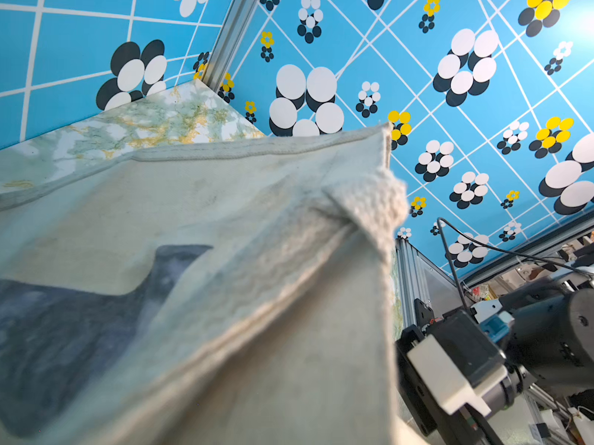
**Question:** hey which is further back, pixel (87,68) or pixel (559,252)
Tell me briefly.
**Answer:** Probably pixel (559,252).

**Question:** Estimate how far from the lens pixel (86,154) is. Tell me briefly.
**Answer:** Close to 38.2 centimeters.

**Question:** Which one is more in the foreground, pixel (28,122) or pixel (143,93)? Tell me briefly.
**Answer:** Pixel (28,122), it seems.

